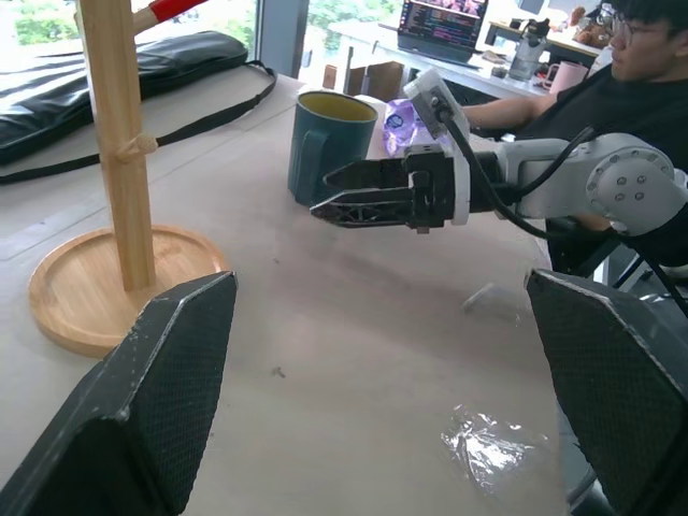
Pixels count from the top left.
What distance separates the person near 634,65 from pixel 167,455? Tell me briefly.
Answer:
105.4 cm
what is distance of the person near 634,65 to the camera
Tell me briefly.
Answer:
Somewhere near 82.8 cm.
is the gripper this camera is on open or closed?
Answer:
it's open
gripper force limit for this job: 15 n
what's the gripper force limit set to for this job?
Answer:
the gripper force limit is 15 n.
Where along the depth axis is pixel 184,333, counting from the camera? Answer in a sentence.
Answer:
The camera is 7.2 cm from pixel 184,333.
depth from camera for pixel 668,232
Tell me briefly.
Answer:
Approximately 30.3 cm.
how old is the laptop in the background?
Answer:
i can't tell the laptop's age from a photo.
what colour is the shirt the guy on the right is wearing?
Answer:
his shirt is black.
